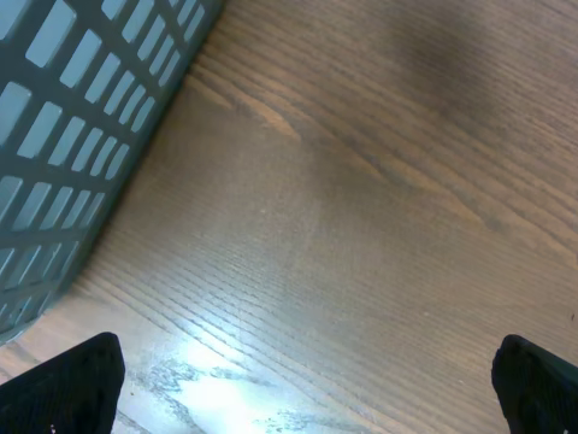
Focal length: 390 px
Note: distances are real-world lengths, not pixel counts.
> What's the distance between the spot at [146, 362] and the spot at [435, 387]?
about 22.9 cm
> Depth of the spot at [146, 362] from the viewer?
about 31.2 cm
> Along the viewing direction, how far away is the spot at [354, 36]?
about 32.0 cm
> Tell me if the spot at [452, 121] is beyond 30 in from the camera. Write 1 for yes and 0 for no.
0
